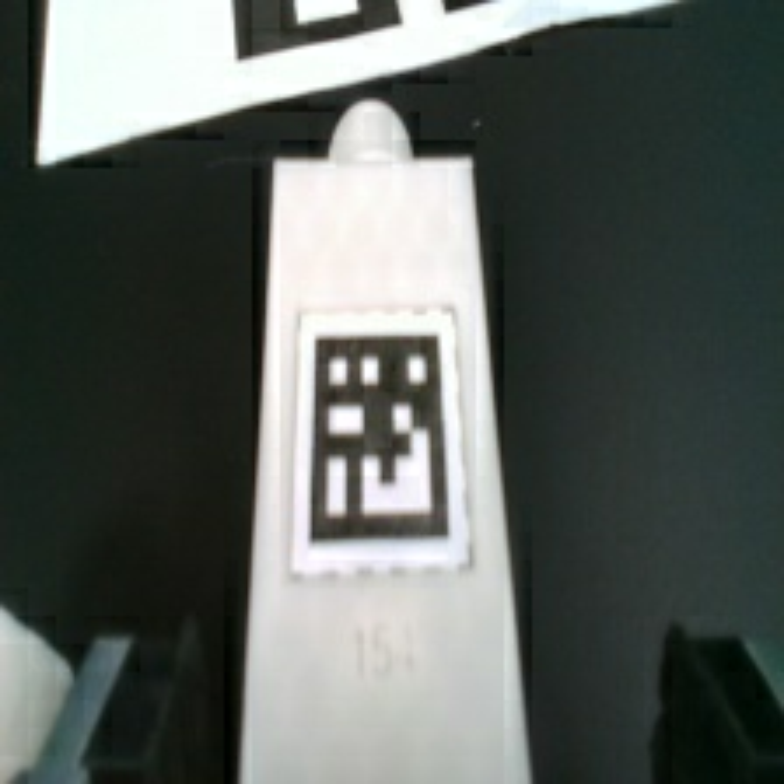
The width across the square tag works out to 0.9 in.
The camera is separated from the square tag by 3.1 in.
